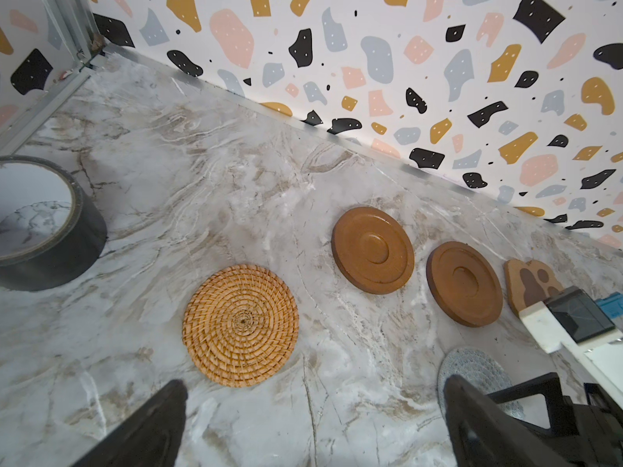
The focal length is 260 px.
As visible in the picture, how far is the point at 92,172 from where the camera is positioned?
28.1 cm

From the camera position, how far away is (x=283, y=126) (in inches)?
15.41

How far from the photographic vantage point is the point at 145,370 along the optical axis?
0.710 feet

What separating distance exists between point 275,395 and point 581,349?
0.800ft

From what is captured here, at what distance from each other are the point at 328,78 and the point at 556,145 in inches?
13.91

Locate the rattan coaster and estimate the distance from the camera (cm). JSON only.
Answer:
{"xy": [240, 325], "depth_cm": 24.8}

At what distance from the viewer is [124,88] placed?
13.46 inches

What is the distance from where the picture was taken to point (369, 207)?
352mm

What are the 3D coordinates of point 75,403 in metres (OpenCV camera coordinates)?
(-0.180, 0.121, 0.195)

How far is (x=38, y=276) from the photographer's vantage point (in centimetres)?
20.3

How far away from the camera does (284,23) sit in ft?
1.101

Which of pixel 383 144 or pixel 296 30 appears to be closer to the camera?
pixel 296 30

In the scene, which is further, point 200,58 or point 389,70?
point 200,58

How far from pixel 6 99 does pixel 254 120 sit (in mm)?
283

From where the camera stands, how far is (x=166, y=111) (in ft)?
1.129

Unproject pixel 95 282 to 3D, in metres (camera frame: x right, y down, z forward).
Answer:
(-0.194, 0.042, 0.236)

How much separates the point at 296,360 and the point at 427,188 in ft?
1.044

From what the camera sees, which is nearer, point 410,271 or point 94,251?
point 94,251
